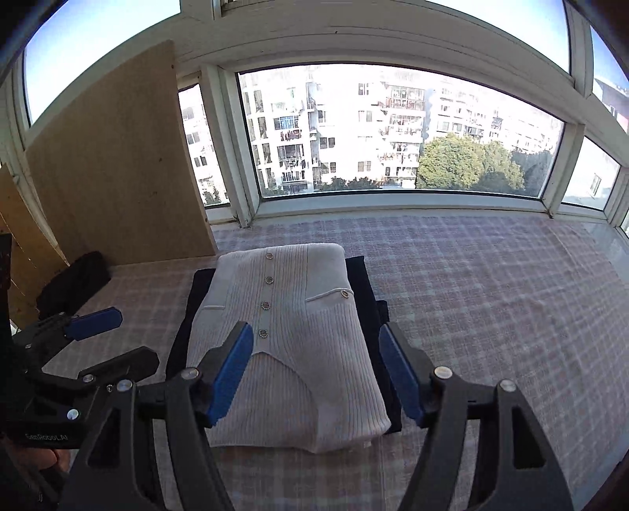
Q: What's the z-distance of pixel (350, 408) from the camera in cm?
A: Approximately 19.8 centimeters.
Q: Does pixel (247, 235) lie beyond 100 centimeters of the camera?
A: No.
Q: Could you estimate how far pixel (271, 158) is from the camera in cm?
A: Approximately 44.0 centimeters.
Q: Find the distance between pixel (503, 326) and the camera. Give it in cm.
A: Approximately 31.8 centimeters.
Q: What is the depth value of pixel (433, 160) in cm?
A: Approximately 43.6 centimeters.
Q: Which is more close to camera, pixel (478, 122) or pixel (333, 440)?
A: Pixel (333, 440).
